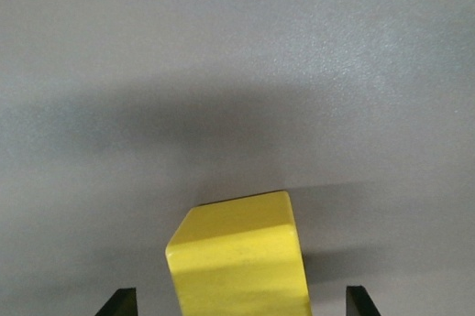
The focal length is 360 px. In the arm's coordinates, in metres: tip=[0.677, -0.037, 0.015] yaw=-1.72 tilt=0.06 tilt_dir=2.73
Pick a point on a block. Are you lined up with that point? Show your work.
Block: pixel (244, 276)
Spot straight below the gripper: (242, 293)
Gap right in the image ≈ 0.004 m
Gap up in the image ≈ 0.022 m
Image right, in the arm's axes = (cos(yaw), sin(yaw)) = (cos(-1.72), sin(-1.72)) = (-0.149, -0.989)
Image up, in the arm's axes = (-sin(yaw), cos(yaw)) = (0.989, -0.149)
Move = gap right × image right + gap up × image up = 0.004 × (-0.149, -0.989) + 0.022 × (0.989, -0.149) = (0.021, -0.007) m
Target = tip + move = (0.677, -0.037) + (0.021, -0.007) = (0.698, -0.044) m
Distance to move = √(0.021² + (-0.007)²) = 0.022 m
Lined up (within 0.02 m)? 0.022 ≥ 0.02, so no
